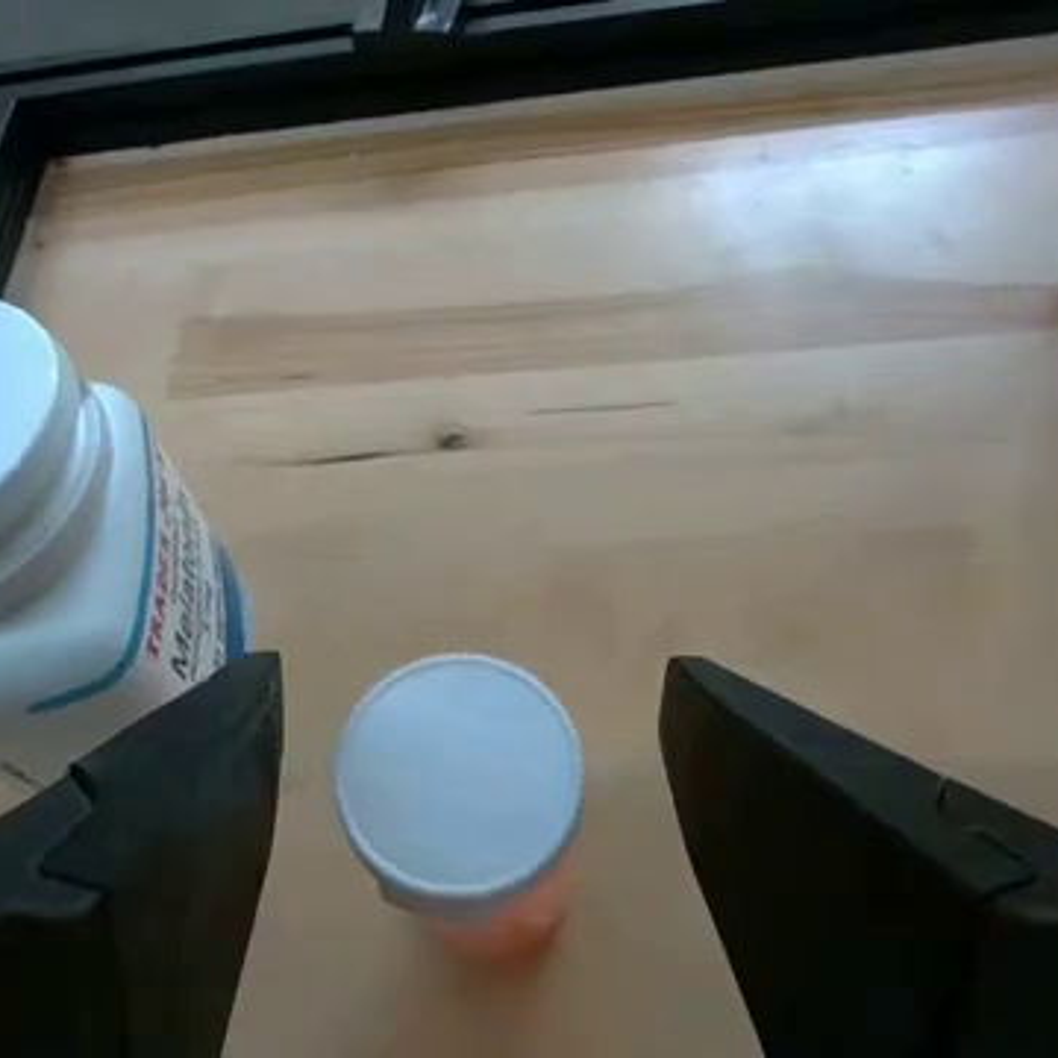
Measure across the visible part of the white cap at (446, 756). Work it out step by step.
Physical size ≈ 2.5 cm
Opposite edges: (402, 667), (514, 891)
Size in the image = √((514 − 402)² + (891 − 667)²) = 250 px
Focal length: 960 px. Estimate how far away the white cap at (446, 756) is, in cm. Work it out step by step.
Distance from the camera = focal length × physical size ÷ size in the image = 960 × 2.5 ÷ 250 = 9.6 cm
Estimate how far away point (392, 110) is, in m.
0.259
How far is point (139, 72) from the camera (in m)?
0.256
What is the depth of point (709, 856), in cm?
9.3
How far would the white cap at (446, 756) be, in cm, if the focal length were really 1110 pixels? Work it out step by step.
Distance from the camera = focal length × physical size ÷ size in the image = 1110 × 2.5 ÷ 250 = 11.1 cm
